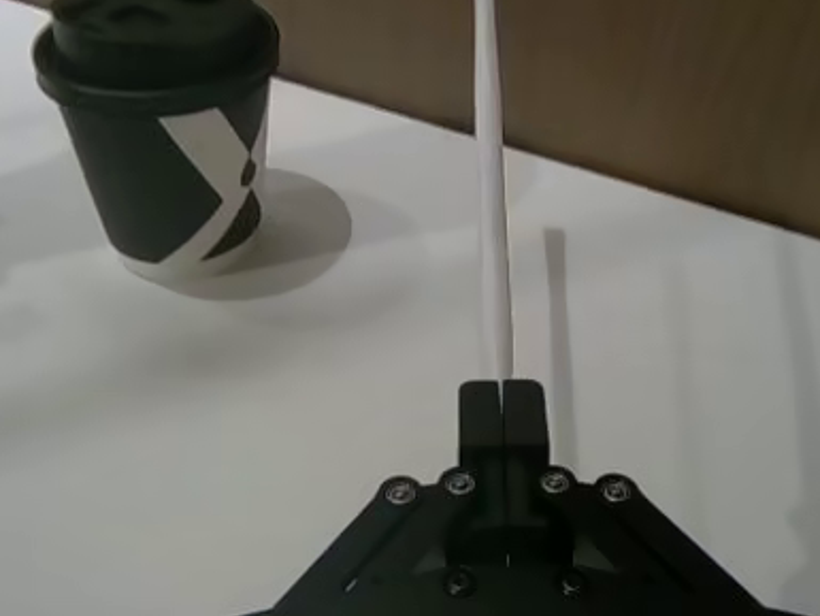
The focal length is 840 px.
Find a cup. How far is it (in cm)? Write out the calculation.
Pixel: (156, 60)
Endpoints: (80, 160), (271, 75)
Apparent size = √((271 - 80)² + (160 - 75)²) = 209 px
Actual size ≈ 7.7 cm
Depth = focal length × actual size / apparent size = 840 × 7.7 / 209 = 30.9 cm
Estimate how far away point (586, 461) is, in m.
0.292
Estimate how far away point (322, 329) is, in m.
0.334
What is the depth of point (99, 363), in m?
0.311
